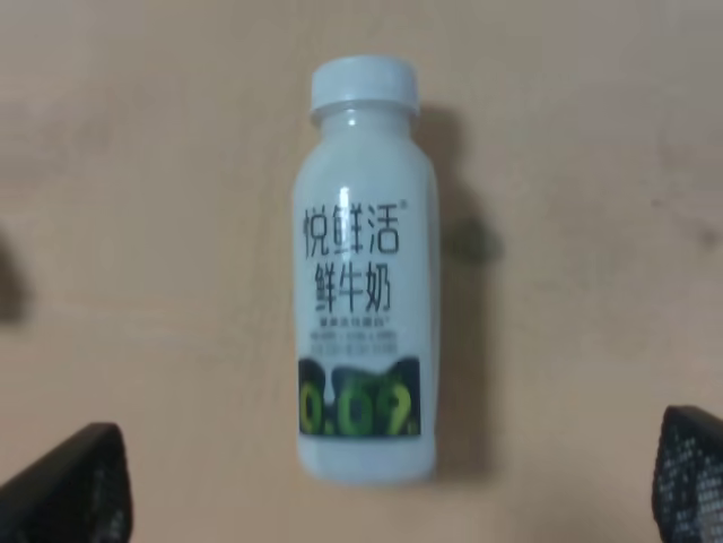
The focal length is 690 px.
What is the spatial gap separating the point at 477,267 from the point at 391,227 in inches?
2.89

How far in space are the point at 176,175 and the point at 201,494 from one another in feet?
0.44

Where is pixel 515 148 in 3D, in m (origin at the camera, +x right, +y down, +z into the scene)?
(0.065, -0.053, 0.298)

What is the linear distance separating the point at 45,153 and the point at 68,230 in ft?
0.12

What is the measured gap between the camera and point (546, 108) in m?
0.30

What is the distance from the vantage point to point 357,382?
0.23 metres

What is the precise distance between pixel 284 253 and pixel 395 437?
10.1 centimetres

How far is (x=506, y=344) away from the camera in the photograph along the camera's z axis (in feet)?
0.95

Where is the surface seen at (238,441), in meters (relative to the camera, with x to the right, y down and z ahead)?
(-0.052, 0.070, 0.289)

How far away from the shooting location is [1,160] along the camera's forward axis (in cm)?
29.9

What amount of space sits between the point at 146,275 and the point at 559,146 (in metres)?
0.18

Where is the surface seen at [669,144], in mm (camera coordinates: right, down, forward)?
(131, -55, 297)

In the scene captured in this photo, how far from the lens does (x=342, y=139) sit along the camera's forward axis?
9.72 inches

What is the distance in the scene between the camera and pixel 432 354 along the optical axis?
0.778 feet

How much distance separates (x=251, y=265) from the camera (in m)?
0.29

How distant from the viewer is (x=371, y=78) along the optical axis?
249 mm

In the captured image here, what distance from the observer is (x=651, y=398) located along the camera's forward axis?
0.947 feet

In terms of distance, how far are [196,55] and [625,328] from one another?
0.714ft
